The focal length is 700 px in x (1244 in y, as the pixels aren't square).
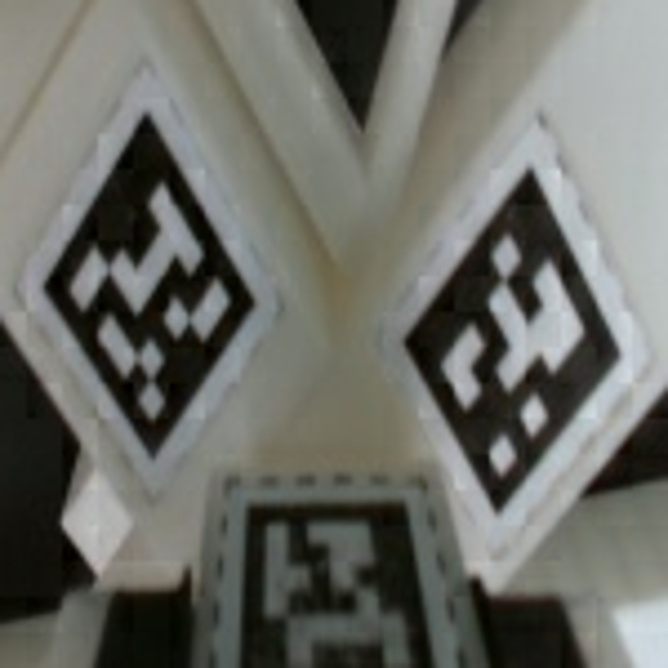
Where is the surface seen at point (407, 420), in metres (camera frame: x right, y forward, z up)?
(0.010, 0.093, -0.006)

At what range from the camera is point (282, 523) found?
0.256 feet

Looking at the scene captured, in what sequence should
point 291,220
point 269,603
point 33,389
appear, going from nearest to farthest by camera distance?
point 269,603
point 291,220
point 33,389

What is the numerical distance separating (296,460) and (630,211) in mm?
45

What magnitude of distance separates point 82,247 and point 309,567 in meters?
0.037

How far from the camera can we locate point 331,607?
0.233ft

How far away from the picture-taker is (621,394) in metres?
0.093

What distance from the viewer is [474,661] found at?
69 millimetres

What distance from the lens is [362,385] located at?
92 mm

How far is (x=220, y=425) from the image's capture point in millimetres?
93

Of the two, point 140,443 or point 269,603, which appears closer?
point 269,603

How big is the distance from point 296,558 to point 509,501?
3.4 centimetres

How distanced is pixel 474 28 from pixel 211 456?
5.3 centimetres

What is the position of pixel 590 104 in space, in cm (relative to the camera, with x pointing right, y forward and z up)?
(3.0, 8.4, 1.5)

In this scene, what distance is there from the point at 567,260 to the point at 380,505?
0.029 meters

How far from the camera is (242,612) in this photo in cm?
7.0

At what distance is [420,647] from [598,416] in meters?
0.037

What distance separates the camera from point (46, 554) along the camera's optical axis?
0.210m

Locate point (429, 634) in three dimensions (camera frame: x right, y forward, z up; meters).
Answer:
(0.009, 0.070, -0.016)

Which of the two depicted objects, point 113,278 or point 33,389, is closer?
point 113,278

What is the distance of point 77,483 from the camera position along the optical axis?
0.177 meters

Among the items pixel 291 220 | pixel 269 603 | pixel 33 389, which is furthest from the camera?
pixel 33 389

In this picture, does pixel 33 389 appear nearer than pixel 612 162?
No
